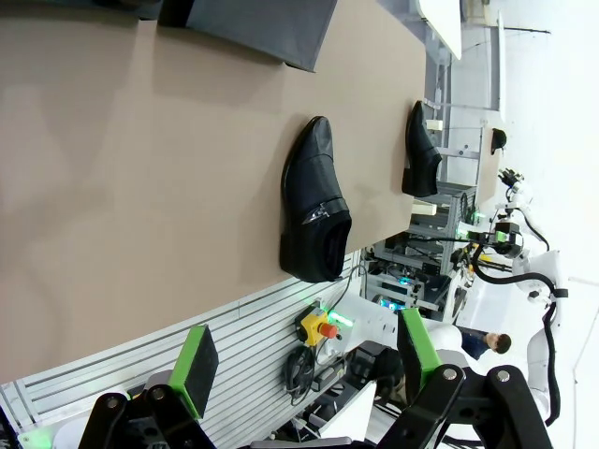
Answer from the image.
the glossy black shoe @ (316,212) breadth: 0.096 metres.
